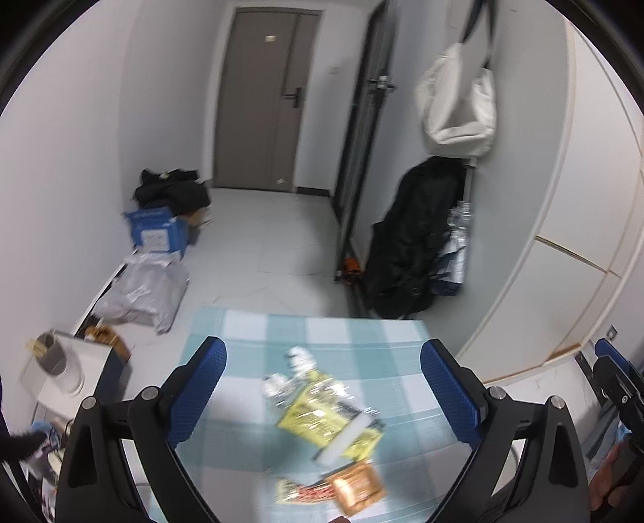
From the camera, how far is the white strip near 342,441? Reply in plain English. From the viewpoint of this photo, the white strip near 342,441 is 25.4 cm away.
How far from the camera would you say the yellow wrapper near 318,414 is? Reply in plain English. The camera sees the yellow wrapper near 318,414 at a depth of 28.0 cm.
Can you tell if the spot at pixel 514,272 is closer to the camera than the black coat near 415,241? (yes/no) yes
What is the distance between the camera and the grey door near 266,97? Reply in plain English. The grey door near 266,97 sits 181.4 cm from the camera.
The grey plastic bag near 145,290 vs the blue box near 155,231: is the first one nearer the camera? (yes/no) yes
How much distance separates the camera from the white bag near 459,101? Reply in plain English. The distance from the camera to the white bag near 459,101 is 38.1 cm.
